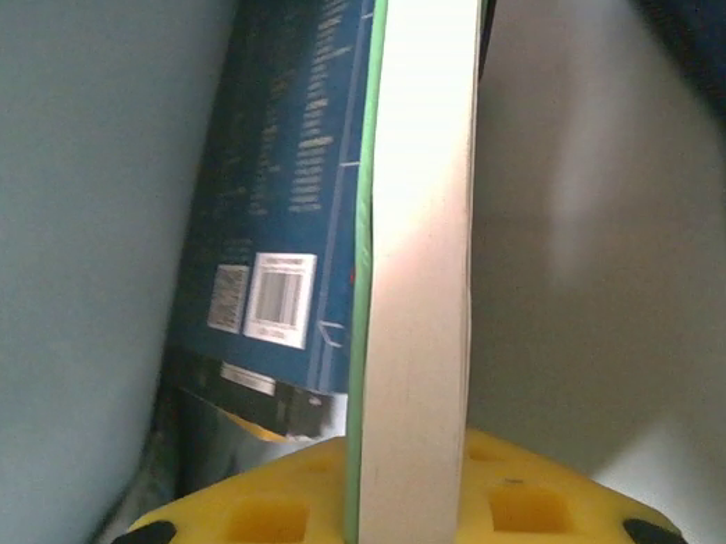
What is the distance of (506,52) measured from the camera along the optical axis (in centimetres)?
17.7

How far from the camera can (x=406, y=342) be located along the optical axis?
0.207 feet

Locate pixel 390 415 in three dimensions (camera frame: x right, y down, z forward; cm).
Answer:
(0.3, 1.6, 6.2)

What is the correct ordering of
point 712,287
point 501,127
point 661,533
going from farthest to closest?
point 501,127, point 712,287, point 661,533

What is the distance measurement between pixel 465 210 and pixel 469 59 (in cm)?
2.0

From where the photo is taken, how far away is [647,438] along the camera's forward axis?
12.7 centimetres

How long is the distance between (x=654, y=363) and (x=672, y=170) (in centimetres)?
4.6

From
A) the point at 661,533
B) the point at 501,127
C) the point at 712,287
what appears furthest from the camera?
the point at 501,127

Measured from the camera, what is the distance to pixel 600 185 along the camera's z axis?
0.470ft

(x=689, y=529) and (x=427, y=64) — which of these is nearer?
(x=427, y=64)

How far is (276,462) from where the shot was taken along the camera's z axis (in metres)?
0.080

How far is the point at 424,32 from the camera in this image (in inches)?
2.71

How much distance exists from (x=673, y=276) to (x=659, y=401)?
2.9cm

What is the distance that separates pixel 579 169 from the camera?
149 mm

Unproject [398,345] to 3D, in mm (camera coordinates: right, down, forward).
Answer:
(4, 8, 63)

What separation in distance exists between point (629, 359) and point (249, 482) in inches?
3.91

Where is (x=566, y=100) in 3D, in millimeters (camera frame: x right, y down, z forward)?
(59, -49, 154)

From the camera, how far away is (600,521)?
6.2 centimetres

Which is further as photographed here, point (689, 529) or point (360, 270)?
point (689, 529)

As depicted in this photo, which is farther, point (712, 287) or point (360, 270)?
point (712, 287)

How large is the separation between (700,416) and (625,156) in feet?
0.212

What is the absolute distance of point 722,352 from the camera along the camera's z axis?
0.113m

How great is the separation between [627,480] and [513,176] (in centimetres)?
9.2
